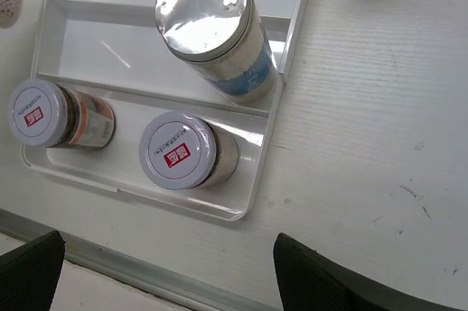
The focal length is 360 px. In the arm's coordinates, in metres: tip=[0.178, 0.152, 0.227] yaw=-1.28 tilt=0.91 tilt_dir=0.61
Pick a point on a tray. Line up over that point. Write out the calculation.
Tray: at (98, 43)
Where the gripper would land: (259, 209)
Offset right in the image ≈ -0.181 m
Offset up in the image ≈ 0.183 m
Image right, in the arm's axes = (cos(yaw), sin(yaw)) = (cos(-1.28), sin(-1.28)) = (0.287, -0.958)
Image up, in the arm's axes = (-sin(yaw), cos(yaw)) = (0.958, 0.287)
Move = offset right × image right + offset up × image up = -0.181 × (0.287, -0.958) + 0.183 × (0.958, 0.287) = (0.123, 0.226) m
Target = tip + move = (0.178, 0.152) + (0.123, 0.226) = (0.301, 0.378) m
Distance to move = √(0.123² + 0.226²) = 0.257 m
Lined up to begin with (within 0.02 m)? 0.257 ≥ 0.02, so no
